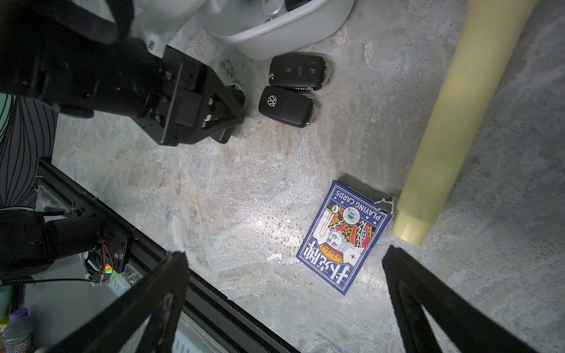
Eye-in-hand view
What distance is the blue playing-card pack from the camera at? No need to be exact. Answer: approximately 19 centimetres
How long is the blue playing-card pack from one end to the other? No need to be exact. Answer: approximately 9 centimetres
